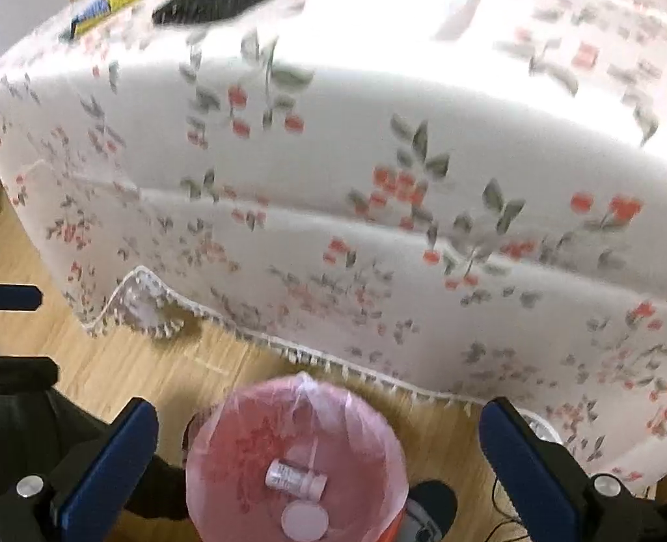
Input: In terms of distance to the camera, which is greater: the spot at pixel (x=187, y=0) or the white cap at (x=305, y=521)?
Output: the white cap at (x=305, y=521)
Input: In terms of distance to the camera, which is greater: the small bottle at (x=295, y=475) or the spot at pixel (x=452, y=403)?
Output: the small bottle at (x=295, y=475)
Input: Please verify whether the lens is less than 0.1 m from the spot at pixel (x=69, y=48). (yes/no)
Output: no
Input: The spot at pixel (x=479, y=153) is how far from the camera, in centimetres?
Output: approximately 16 cm
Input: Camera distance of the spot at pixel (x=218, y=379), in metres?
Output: approximately 0.86 m
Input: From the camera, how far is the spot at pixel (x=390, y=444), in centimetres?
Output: approximately 48 cm
